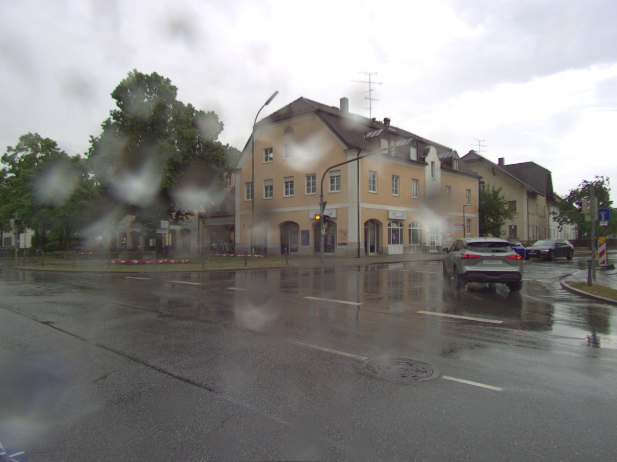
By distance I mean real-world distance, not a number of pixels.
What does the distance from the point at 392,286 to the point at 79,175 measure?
3276 cm

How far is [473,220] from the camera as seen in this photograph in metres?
41.8

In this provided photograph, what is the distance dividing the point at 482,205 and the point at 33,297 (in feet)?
138

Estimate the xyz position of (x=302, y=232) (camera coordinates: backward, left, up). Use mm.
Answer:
(-31227, 485, -145)

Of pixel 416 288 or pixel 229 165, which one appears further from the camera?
pixel 416 288

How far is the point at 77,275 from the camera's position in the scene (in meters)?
20.0

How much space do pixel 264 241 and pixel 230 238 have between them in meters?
6.66

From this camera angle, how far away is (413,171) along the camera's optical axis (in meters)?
34.1

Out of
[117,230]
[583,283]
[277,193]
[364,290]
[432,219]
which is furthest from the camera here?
[117,230]

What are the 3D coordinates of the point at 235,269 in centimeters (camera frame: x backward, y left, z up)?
(-2077, 397, -203)

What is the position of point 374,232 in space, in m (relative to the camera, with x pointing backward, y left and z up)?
(-31.53, -5.34, -0.14)

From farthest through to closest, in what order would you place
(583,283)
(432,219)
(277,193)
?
(432,219) → (277,193) → (583,283)

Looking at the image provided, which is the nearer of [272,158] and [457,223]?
[272,158]

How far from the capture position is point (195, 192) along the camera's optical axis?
90.9 feet

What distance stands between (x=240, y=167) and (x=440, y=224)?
19606 mm

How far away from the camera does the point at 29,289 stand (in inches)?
433

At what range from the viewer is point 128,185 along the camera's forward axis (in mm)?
24280

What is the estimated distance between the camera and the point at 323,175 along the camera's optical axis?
30.3 m

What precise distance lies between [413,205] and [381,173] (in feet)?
16.7

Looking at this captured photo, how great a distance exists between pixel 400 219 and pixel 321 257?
7.67m

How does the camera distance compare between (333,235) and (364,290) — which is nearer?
(364,290)

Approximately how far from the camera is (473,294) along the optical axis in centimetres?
1114

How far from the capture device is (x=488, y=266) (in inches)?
438
